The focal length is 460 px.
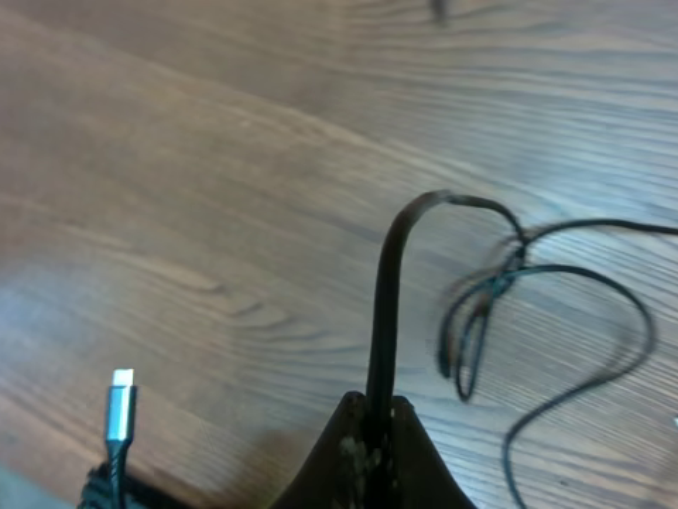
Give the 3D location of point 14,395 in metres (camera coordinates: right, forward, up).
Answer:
(-0.318, 0.480, -0.139)

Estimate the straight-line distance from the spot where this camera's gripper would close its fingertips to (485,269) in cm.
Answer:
27.1

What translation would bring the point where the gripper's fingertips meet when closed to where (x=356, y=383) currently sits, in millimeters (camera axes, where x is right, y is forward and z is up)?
(7, 282, -72)

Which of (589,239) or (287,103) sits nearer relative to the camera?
(589,239)

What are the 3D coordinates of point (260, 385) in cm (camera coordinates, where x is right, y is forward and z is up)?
(-6.6, 40.1, -11.2)

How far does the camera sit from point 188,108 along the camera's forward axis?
0.414 meters

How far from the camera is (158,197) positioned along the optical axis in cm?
42.5

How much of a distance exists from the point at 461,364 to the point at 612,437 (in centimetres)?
12.2

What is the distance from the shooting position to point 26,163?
0.467 m

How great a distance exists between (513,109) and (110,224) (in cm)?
36.5

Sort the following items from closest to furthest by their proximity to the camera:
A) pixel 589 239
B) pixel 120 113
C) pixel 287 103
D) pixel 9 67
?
1. pixel 589 239
2. pixel 287 103
3. pixel 120 113
4. pixel 9 67

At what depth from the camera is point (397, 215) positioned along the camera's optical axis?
36.2cm

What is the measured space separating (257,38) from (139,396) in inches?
13.20

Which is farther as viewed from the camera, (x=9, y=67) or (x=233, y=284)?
(x=9, y=67)

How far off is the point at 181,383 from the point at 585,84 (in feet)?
1.358

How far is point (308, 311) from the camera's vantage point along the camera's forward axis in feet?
1.269

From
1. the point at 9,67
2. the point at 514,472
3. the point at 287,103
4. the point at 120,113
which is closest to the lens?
the point at 514,472

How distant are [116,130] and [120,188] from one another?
0.173 ft

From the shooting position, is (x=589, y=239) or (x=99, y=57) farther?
(x=99, y=57)

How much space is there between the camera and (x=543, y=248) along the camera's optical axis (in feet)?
1.086

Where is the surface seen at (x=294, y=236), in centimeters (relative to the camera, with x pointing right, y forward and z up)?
(-3.6, 38.8, 1.5)

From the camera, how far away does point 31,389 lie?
473 mm

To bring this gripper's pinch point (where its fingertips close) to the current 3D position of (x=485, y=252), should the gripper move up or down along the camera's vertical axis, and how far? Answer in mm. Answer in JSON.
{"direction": "up", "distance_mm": 36}

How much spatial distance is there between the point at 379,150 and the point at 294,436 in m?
0.249

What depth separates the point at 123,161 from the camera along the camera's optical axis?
435 millimetres

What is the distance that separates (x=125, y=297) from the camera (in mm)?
438

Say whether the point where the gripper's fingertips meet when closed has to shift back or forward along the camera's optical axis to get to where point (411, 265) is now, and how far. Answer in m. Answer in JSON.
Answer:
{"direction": "forward", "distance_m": 0.265}
